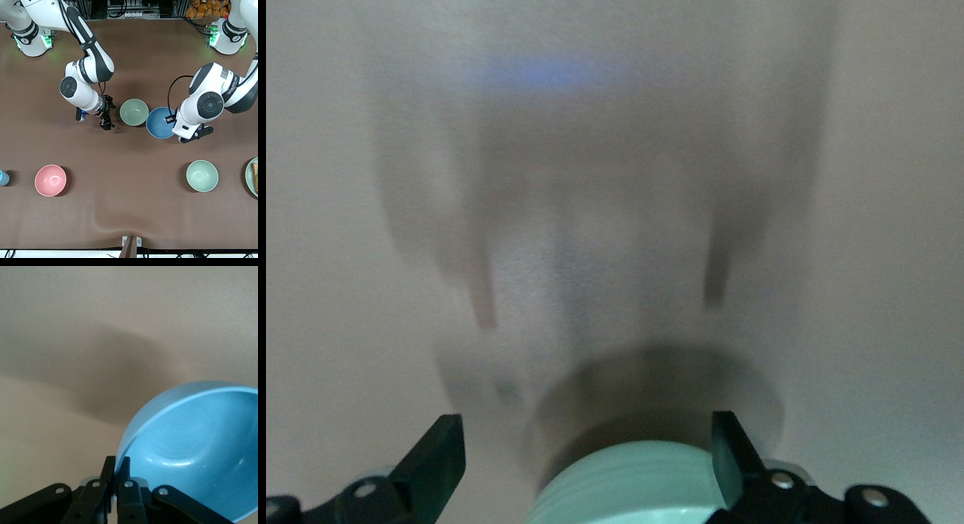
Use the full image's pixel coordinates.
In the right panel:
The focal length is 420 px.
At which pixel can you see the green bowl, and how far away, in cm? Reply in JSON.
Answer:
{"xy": [630, 481], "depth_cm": 16.8}

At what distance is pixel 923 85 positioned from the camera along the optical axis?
0.489ft

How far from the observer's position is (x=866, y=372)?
207 mm

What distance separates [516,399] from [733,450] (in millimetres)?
110

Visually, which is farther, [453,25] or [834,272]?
[834,272]

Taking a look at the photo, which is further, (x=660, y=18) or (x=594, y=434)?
(x=594, y=434)

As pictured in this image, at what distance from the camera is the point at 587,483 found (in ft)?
0.57

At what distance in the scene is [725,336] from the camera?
19.0cm

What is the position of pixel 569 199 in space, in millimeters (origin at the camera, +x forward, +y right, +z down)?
(157, -18, -24)

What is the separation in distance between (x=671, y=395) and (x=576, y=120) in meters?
0.13

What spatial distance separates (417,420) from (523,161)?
0.440ft

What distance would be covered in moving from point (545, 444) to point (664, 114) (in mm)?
164

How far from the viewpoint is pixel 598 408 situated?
202mm

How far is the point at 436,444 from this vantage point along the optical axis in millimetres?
126

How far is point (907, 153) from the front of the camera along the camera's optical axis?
0.525ft

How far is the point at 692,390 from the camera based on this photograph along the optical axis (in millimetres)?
202

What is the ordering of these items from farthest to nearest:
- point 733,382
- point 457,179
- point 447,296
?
point 733,382
point 447,296
point 457,179

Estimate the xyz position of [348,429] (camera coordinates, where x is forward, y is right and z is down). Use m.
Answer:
(0.195, -0.126, 0.078)
